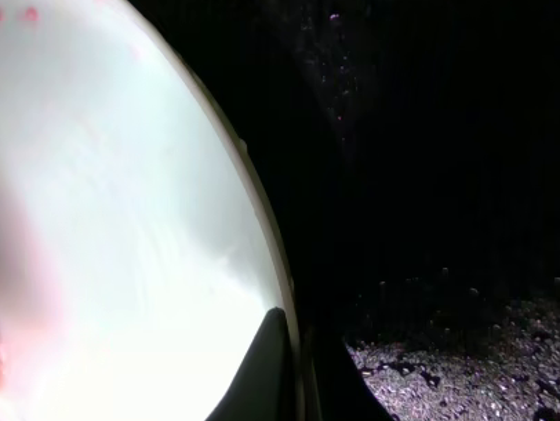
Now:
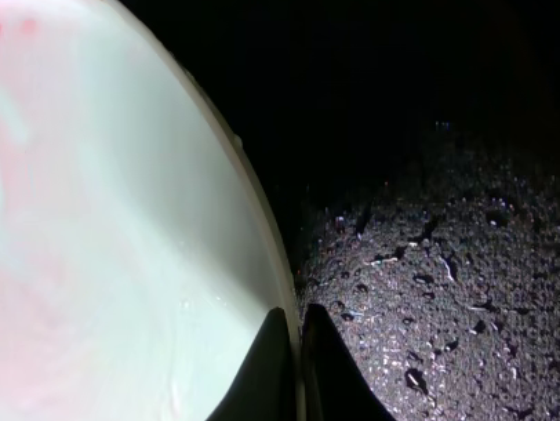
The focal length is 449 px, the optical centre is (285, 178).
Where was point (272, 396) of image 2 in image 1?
on the gripper
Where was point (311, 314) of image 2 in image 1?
on the gripper
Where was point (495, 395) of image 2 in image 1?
out of view
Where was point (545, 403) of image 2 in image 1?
out of view
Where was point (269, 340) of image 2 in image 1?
on the gripper
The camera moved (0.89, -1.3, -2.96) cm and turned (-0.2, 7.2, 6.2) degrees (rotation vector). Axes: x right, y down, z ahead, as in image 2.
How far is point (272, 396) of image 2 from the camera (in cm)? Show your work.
In image 1: it moves with the camera, so can't triangulate
Depth ≈ 6.1 cm
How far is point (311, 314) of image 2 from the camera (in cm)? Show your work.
In image 1: it moves with the camera, so can't triangulate
Depth ≈ 8.7 cm
